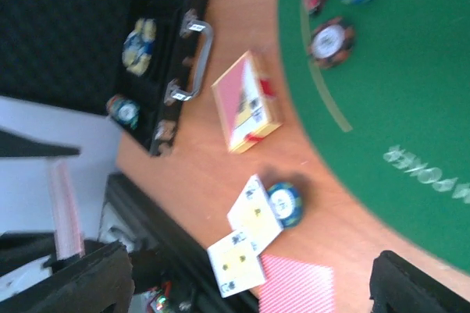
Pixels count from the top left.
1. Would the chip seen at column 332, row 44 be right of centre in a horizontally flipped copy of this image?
no
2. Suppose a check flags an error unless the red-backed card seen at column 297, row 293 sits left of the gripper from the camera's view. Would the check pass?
no
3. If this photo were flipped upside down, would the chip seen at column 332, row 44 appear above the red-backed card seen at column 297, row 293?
no
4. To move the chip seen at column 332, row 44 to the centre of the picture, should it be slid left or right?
left
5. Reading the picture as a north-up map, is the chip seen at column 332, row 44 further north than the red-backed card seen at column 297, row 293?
yes
